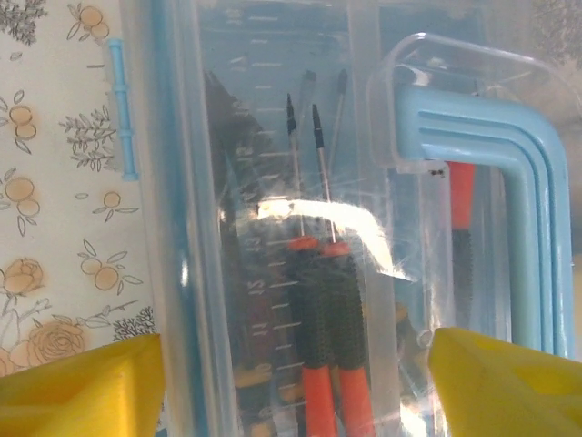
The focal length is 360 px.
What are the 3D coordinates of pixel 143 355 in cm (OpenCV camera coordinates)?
(-3.4, 3.1, 8.0)

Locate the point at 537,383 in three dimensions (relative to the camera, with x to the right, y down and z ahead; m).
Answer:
(0.049, 0.033, 0.071)

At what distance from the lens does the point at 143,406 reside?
0.264ft

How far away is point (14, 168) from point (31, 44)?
0.206 feet

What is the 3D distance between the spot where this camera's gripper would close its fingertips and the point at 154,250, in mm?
128

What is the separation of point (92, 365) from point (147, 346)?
0.01 m

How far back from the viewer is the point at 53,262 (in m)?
0.18

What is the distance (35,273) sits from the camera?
18.1 cm

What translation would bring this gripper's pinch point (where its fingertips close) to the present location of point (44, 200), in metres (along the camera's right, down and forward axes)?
(-0.130, -0.044, 0.087)

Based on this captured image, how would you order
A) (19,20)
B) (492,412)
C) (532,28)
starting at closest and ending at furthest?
(492,412)
(19,20)
(532,28)

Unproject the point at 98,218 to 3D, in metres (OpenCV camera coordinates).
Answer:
(-0.104, -0.001, 0.187)

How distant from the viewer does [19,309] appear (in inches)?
7.09

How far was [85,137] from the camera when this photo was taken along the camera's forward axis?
0.602ft

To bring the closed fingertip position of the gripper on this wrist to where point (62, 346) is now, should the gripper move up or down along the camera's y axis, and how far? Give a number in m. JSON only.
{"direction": "down", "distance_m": 0.033}

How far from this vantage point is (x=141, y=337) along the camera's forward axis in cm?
8.7

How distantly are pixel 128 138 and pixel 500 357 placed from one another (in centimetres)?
18.8

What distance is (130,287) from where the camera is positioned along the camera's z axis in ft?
0.63

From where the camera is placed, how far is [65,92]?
180 mm

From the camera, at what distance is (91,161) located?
18.5 centimetres

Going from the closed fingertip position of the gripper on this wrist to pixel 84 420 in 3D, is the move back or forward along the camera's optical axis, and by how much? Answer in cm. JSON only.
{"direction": "back", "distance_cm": 3.4}

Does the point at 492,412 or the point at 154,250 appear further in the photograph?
the point at 154,250

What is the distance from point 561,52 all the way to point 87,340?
36.9 cm

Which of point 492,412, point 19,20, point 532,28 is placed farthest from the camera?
point 532,28

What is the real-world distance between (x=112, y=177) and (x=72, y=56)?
0.06 metres

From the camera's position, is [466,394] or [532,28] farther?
[532,28]
